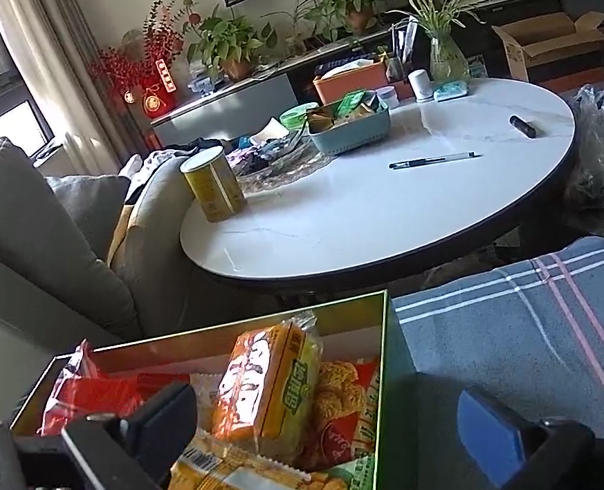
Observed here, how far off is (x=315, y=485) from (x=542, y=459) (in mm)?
157

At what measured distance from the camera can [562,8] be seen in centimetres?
200.7

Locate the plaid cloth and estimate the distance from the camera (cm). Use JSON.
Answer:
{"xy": [529, 334], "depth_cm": 30.2}

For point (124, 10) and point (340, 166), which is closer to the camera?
point (340, 166)

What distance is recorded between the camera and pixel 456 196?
0.683 meters

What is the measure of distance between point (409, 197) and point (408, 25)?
57.9 cm

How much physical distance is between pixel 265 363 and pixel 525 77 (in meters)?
1.980

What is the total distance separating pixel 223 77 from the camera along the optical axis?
89.45 inches

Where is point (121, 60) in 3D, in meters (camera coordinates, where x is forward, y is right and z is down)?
(2.227, -0.859, -0.877)

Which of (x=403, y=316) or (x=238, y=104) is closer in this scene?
(x=403, y=316)

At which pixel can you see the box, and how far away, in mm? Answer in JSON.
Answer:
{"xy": [389, 362], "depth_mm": 250}

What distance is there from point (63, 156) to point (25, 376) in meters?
1.769

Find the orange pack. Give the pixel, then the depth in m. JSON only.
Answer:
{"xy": [267, 383], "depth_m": 0.250}

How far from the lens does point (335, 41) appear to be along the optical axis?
2.180m

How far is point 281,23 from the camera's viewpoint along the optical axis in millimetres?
2263

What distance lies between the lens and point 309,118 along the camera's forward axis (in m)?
1.000

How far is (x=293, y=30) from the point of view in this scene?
7.459 ft

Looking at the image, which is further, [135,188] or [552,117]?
[135,188]

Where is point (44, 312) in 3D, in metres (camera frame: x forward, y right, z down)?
(0.570, -0.316, 0.079)

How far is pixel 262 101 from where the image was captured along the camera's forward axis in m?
2.243
